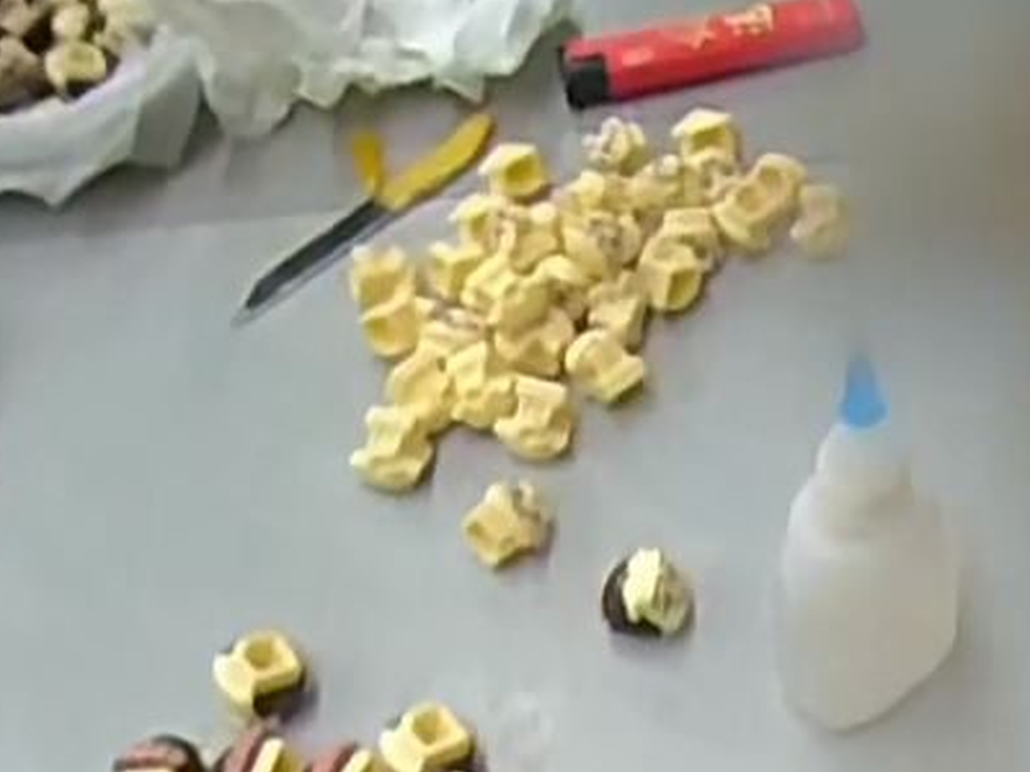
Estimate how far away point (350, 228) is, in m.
0.410
